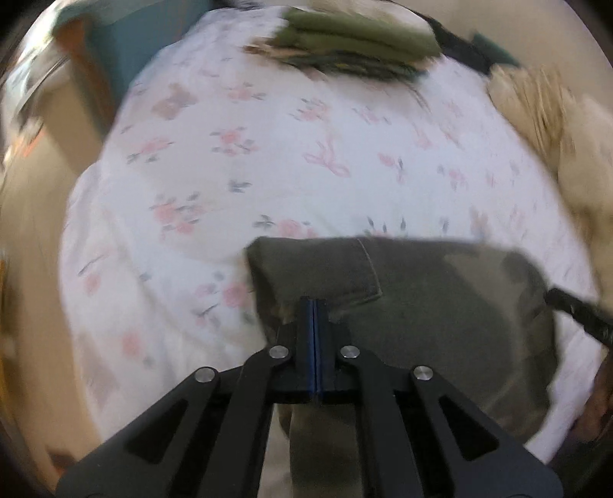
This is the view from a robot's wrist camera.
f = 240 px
What's the depth to the surface at (x=333, y=128)? Give it in mm.
Answer: 245mm
the surface at (x=336, y=263) further from lens than the surface at (x=299, y=342)
Answer yes or no.
Answer: Yes
Of the surface at (x=449, y=367) and the surface at (x=344, y=231), which sits deeper in the scene?
Answer: The surface at (x=344, y=231)
I'd like the distance from the camera to the surface at (x=228, y=59). Give it in mm.
Answer: 282mm
